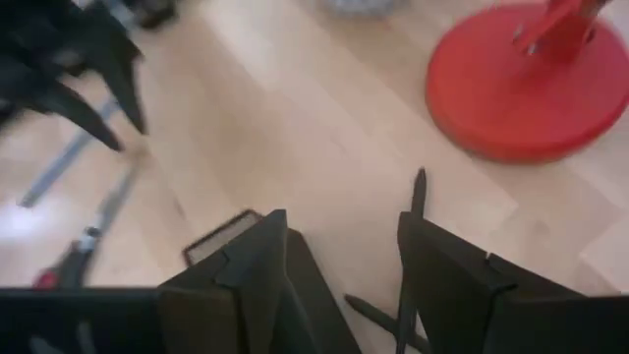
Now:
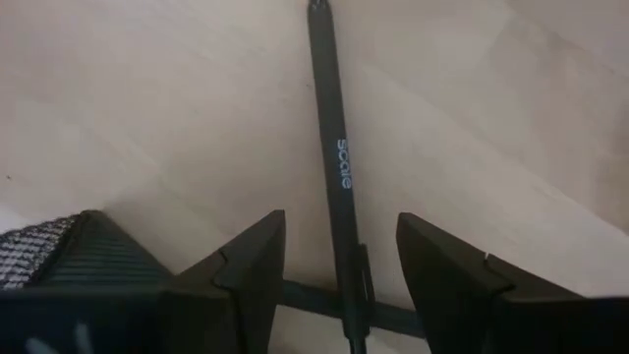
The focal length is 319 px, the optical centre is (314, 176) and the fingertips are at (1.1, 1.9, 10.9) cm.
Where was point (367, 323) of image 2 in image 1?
[408, 338]
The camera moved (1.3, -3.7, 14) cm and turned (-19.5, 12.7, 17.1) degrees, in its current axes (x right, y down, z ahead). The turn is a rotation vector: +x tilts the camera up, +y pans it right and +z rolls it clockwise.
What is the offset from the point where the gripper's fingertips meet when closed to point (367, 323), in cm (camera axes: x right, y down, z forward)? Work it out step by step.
Match in image 1: (408, 338)
Lens distortion: small
With the camera's turn undone = (408, 338) rotated by (19.5, -12.7, -17.1) degrees = (353, 195)
Parallax in y = 195 - 323 = -128 px
Pixels from centre = 195 - 176 = 19 px
Depth = (focal length × move down - pixels from centre × move ahead) / parallax = (319 × (-3.7) - 19 × 14) / (-128) = (-1180.3 - 266) / (-128) = -1446.3 / (-128) = 11.3 cm
Right of the camera = (x - centre x) × depth / focal length = (367 - 314) × 11.3 / 319 = 1.9 cm
Down from the camera = (y - centre y) × depth / focal length = (323 - 176) × 11.3 / 319 = 5.2 cm
Offset = (right, down, depth) - fingertips = (1.9, 5.2, 11.3) - (1.1, 1.9, 10.9) = (0.8, 3.3, 0.4) cm
If I closed now, would that point be between the fingertips? no
